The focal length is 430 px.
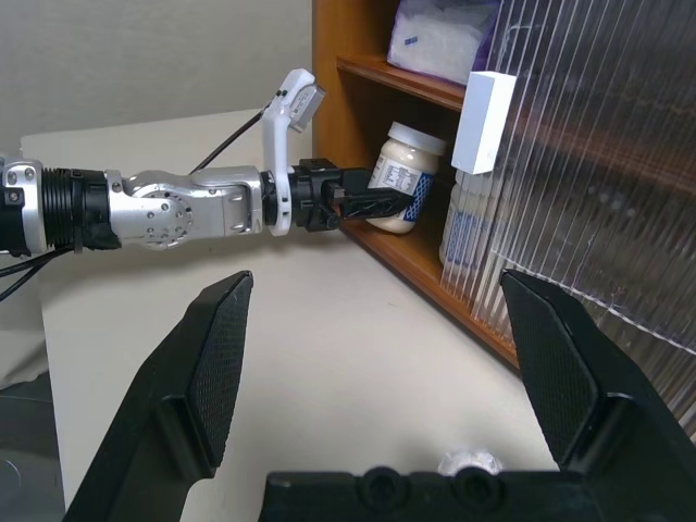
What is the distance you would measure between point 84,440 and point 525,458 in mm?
259

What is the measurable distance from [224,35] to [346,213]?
0.768m

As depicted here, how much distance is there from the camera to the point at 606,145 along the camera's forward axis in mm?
208

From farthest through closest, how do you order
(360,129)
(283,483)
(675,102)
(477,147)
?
(360,129) → (477,147) → (675,102) → (283,483)

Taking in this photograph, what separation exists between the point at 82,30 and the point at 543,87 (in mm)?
924

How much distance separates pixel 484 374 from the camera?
302 mm

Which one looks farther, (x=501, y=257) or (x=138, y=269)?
(x=138, y=269)

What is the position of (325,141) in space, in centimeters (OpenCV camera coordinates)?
(-1.6, -11.4, 41.2)

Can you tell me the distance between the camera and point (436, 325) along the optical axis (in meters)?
0.339

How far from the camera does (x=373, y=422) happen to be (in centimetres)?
26.6

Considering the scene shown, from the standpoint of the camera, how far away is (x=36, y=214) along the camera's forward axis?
0.261 m

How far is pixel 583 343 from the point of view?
7.5cm

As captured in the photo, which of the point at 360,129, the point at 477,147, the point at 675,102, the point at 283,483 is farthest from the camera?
the point at 360,129

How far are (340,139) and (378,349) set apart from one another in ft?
0.695

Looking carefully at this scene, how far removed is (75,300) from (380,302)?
0.243 meters

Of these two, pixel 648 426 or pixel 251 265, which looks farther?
pixel 251 265

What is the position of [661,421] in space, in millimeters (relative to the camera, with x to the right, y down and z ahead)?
(47, 24, 62)

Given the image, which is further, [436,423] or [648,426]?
[436,423]

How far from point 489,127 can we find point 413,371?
167 millimetres

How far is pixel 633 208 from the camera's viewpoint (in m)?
0.207

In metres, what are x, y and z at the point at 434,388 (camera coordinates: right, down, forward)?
(0.062, 0.087, 0.290)

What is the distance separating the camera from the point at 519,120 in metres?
0.239

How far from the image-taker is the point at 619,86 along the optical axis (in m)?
0.195
